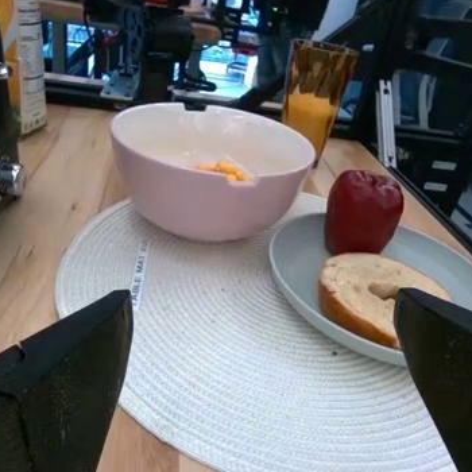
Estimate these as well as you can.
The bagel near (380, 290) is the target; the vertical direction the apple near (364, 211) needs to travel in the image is down.
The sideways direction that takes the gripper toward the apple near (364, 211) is right.
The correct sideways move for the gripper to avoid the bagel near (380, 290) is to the left.
